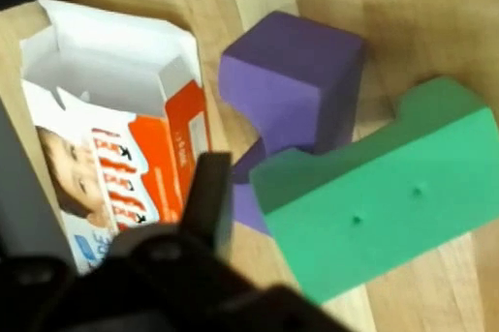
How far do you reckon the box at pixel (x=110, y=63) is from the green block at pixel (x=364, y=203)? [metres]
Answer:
0.156
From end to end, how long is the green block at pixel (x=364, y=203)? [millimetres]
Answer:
72
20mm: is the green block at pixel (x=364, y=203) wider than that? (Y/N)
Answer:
Y.
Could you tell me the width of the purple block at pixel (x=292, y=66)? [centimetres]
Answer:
5.0
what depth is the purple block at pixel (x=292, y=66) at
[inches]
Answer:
9.1
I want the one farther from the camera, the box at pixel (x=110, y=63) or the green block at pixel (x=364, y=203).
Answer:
box
